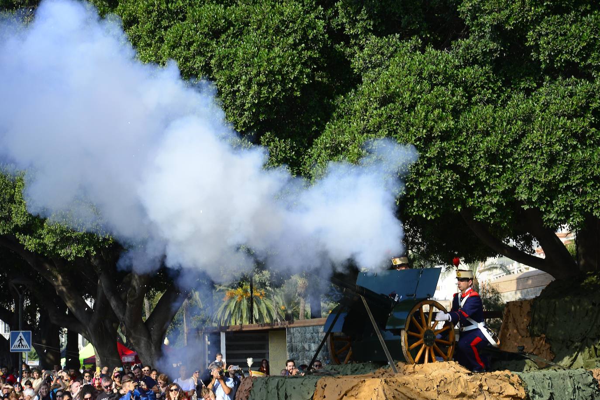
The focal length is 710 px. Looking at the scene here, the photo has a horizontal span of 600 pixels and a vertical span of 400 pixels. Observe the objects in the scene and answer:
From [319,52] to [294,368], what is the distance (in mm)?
6985

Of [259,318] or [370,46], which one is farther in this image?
[259,318]

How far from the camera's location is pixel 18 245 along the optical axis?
2238cm

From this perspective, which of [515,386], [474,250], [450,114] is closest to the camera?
[515,386]

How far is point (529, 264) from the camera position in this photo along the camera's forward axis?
1809 cm

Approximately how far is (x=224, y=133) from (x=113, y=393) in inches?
208

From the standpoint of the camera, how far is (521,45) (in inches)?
575

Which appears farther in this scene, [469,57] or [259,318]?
[259,318]

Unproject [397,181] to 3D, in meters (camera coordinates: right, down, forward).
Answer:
(1.88, -0.35, 13.61)

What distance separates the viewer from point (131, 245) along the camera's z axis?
17875mm

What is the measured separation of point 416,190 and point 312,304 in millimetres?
13697

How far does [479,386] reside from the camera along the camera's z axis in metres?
8.85

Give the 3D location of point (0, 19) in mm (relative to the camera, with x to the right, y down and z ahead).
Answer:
(-7042, -4247, 16562)

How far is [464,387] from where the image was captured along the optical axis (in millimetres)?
8688

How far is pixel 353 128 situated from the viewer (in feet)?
46.1

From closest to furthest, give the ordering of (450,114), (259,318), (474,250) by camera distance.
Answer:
(450,114) → (474,250) → (259,318)

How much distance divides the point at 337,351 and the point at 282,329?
1195 cm

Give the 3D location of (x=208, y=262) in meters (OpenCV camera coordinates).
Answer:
(-1.59, 1.09, 12.22)

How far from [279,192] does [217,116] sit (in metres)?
2.26

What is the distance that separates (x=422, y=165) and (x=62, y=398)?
7.79 m

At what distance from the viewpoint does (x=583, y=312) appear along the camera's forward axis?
48.0 feet

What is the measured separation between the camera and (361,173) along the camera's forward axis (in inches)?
524
